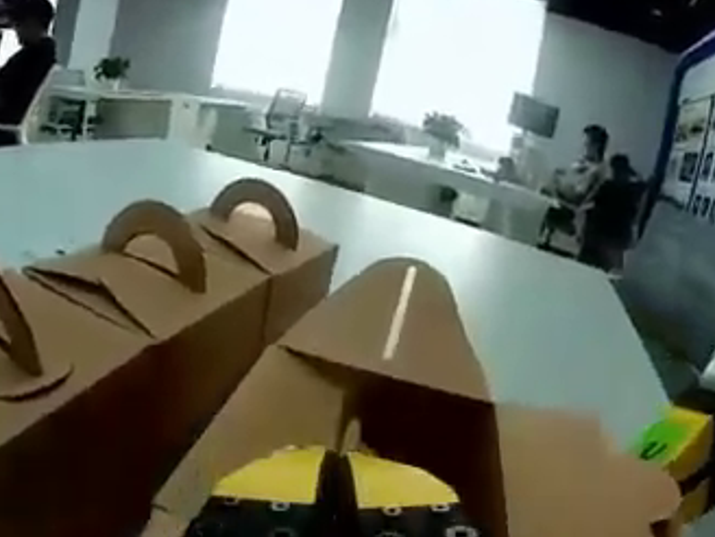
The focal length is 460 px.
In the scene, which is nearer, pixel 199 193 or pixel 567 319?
pixel 567 319

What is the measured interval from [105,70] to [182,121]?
959mm

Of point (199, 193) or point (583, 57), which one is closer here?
point (199, 193)

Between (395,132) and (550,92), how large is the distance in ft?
5.229

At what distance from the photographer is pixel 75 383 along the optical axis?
0.410 ft

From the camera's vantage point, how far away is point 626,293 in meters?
1.564

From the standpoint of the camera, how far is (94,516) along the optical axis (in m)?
0.138

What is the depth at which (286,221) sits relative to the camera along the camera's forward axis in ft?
0.960

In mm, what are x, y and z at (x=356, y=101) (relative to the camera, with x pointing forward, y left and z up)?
(4448, -4, 1680)

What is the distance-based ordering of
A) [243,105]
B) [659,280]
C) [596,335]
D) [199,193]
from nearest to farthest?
[596,335] → [199,193] → [659,280] → [243,105]

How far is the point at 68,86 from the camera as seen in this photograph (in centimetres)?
334.1

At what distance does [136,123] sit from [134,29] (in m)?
2.158

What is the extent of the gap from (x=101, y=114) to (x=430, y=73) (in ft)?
10.527

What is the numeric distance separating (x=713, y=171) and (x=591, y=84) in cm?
189.4

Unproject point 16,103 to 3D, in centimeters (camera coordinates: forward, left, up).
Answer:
(156.8, 154.3, 73.6)

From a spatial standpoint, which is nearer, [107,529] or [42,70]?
[107,529]

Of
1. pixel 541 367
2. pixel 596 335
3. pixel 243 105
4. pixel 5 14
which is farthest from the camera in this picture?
pixel 243 105

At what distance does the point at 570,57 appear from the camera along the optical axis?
147.60 inches

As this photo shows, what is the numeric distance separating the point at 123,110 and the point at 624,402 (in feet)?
14.122

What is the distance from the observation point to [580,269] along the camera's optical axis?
0.812 metres

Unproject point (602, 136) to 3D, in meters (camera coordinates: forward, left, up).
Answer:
(3.208, -1.982, 1.020)

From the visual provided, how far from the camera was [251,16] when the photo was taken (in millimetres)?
4455

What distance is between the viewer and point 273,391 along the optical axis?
14.2 cm
